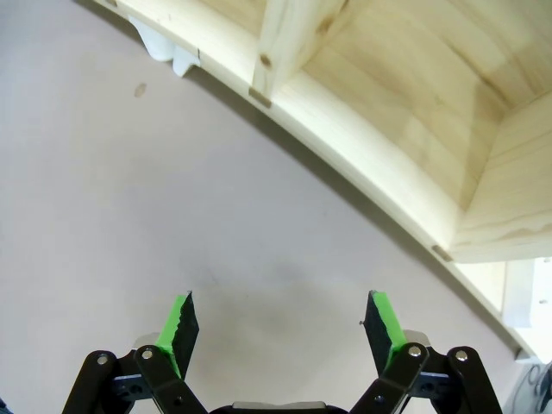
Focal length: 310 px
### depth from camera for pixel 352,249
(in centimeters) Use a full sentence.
Relative to the camera, pixel 352,249 sits at a depth of 28.3 cm.

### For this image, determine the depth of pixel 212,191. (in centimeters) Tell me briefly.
Along the camera's viewing axis, pixel 212,191 is 27.0 cm out.

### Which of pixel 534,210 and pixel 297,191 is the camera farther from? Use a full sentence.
Of pixel 534,210 and pixel 297,191, the one farther from the camera is pixel 297,191.

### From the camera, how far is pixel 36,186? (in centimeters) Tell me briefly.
The image puts pixel 36,186 at a depth of 24.1 cm.

